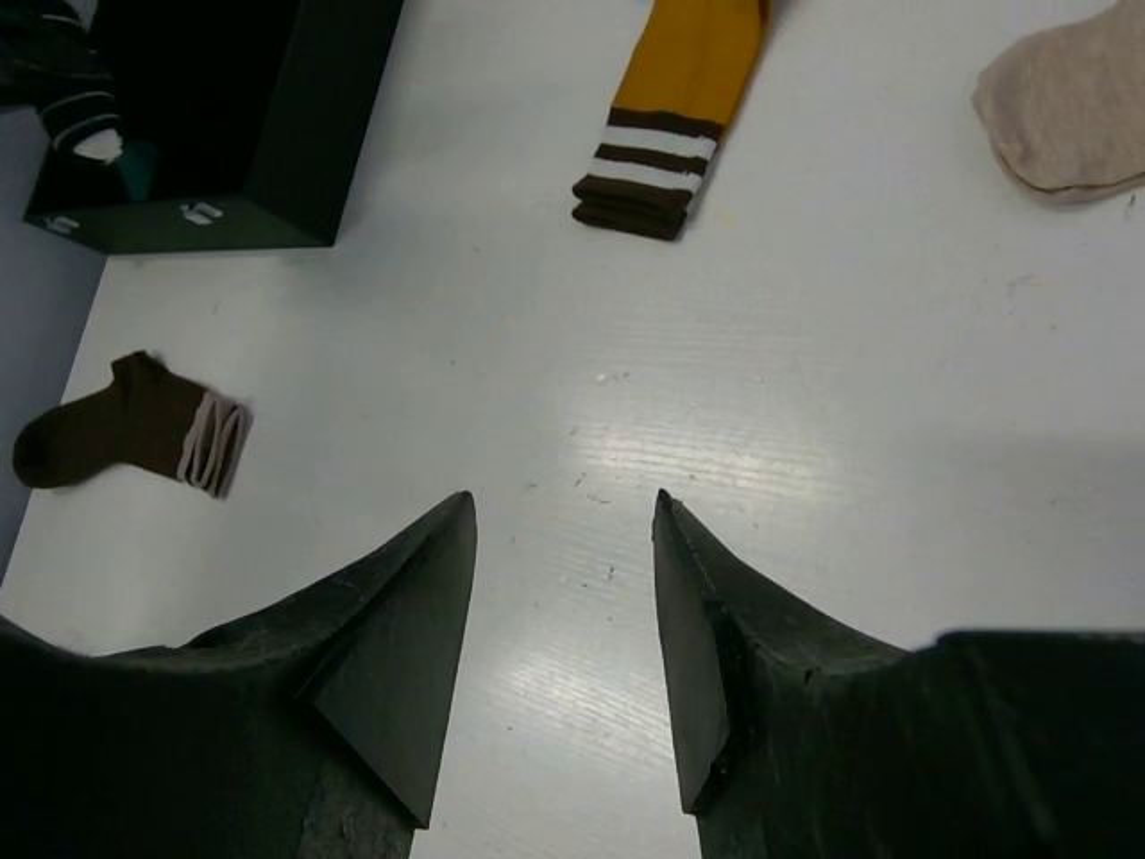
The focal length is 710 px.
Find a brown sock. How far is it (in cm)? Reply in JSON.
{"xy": [156, 421], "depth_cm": 57.5}
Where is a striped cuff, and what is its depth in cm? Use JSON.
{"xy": [641, 183], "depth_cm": 38.6}
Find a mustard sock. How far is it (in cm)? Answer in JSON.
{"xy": [698, 52], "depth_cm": 38.8}
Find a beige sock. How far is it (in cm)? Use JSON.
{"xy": [1060, 102], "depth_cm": 29.2}
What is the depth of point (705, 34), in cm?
38.8
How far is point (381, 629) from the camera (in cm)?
8.4
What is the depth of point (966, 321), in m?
0.297
